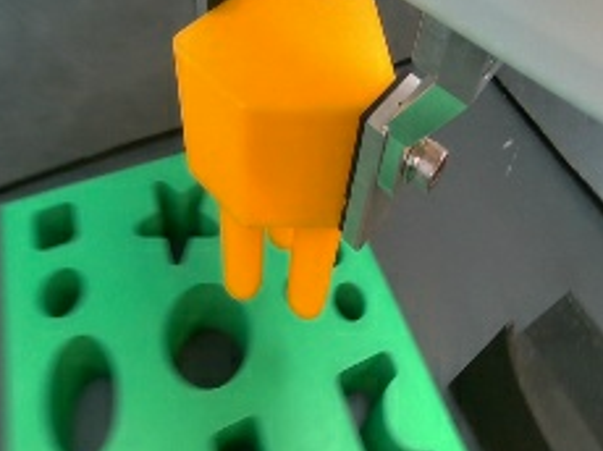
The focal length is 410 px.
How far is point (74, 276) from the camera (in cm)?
25.8
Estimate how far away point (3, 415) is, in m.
0.258
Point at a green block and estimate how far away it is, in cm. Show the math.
Location: (347, 447)
Edge pixels: (3, 361), (423, 361)
Size in the image = 423 − 3 = 420 px
Real size ≈ 24.1 cm
Depth = focal length × real size ÷ size in the image = 410 × 24.1 ÷ 420 = 23.5 cm
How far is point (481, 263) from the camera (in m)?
0.350
